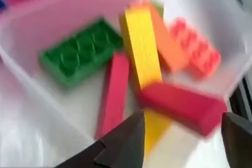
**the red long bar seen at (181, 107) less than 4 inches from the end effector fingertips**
Yes

